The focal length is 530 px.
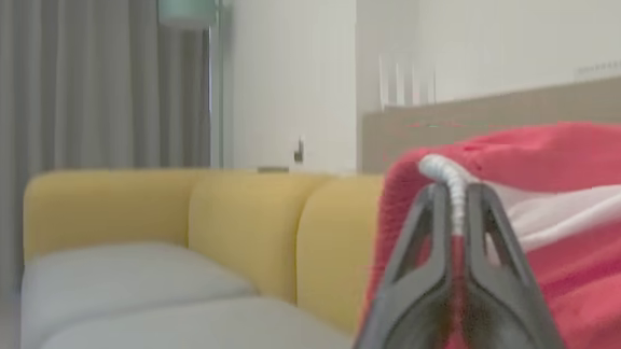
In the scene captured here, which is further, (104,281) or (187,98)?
(187,98)

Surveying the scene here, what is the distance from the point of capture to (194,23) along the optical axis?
3183 millimetres

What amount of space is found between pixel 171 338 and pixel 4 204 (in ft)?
8.082

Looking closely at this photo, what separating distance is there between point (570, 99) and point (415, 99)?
899 millimetres

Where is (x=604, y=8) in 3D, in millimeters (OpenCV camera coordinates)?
(758, -442, 1236)

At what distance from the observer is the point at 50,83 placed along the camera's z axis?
131.25 inches

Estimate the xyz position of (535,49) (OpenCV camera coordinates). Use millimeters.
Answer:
(654, -375, 1452)

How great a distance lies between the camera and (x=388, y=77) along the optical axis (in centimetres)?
192.5

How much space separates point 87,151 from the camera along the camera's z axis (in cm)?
340.7

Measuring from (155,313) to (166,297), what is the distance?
21.2 cm

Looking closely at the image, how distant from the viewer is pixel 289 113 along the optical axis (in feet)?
8.021

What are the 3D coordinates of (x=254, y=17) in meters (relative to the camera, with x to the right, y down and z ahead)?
(-0.273, -0.814, 2.873)

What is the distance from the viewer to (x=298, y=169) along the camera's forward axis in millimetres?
2356

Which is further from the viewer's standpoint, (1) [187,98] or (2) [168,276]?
(1) [187,98]

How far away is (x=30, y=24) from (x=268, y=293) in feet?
7.953

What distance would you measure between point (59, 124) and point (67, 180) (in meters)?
0.826

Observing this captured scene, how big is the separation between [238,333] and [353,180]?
0.489 m

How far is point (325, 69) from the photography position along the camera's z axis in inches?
83.20

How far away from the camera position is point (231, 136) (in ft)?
10.540

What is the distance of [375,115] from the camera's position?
5.864ft
